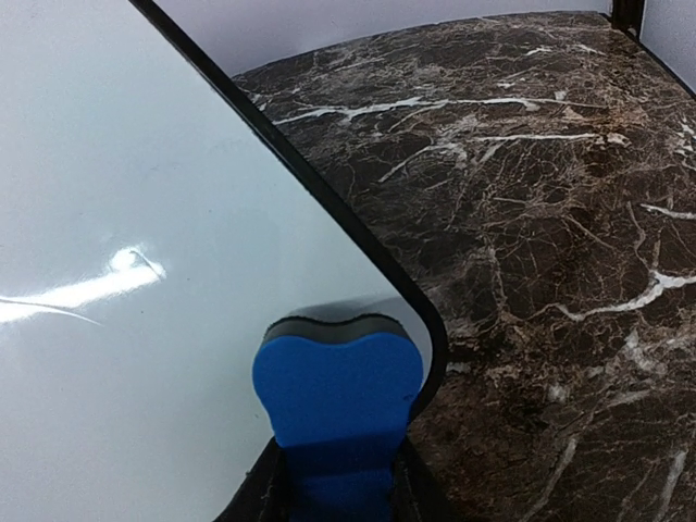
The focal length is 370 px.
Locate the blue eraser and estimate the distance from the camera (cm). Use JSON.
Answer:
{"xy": [337, 392], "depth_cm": 8.0}

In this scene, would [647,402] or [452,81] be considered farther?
[452,81]

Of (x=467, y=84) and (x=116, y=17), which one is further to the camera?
(x=467, y=84)

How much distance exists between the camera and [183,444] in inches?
3.94

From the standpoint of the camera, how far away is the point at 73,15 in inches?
3.35

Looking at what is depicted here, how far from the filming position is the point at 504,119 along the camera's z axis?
0.713 feet

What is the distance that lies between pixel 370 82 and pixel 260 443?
278 millimetres

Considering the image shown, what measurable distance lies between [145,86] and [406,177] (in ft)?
0.508

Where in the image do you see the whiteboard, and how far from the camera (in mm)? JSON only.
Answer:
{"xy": [141, 272], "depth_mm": 97}

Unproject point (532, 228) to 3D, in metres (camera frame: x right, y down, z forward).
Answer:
(0.098, -0.017, 0.170)

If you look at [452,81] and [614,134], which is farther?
[452,81]

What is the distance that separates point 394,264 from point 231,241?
49 millimetres

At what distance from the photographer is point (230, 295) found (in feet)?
0.336

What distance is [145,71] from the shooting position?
93 millimetres

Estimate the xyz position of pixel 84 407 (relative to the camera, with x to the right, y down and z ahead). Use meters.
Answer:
(-0.081, 0.047, 0.094)

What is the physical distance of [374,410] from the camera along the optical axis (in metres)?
0.080

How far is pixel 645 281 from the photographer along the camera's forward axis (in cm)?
13.5

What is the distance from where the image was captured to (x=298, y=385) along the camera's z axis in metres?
0.079
